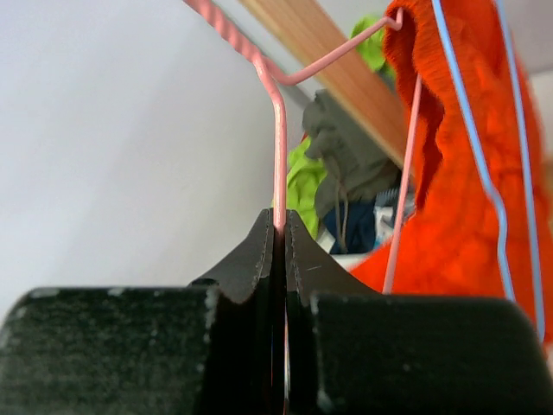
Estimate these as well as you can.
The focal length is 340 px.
### Compute the norm of the vector from point [132, 246] to point [301, 27]. In mm, please.
599

### Point [116, 226] from point [164, 68], distance? In mm, please.
370

### Relative to the camera, is point [301, 27] nearer than point [132, 246]?
Yep

### Camera-wise, point [327, 47] or point [258, 193], which is closer?
point [327, 47]

### What is the depth value of point [164, 68]? In mm, please.
778

### How far does the camera sit from point [130, 252]? In mm, please.
716

### Where along the depth axis is point [116, 226], counting from the camera? In mm, please.
699

